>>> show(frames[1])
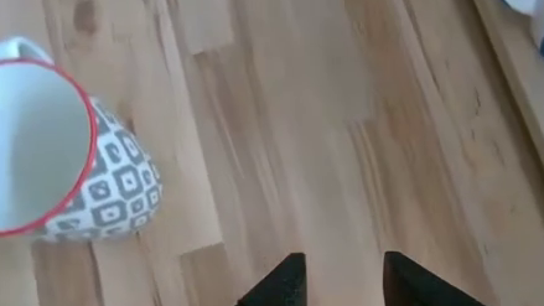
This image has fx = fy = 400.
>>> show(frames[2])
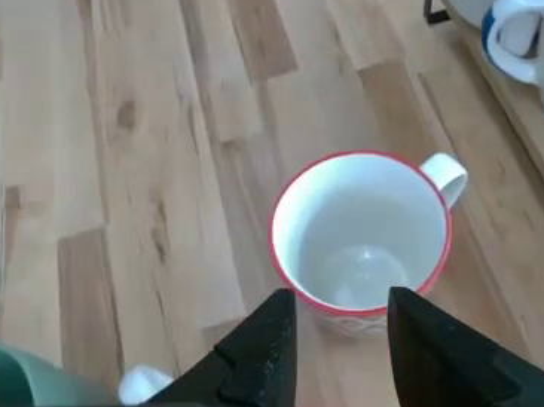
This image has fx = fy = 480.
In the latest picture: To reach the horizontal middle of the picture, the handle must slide left.
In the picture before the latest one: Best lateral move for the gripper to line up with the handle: left.
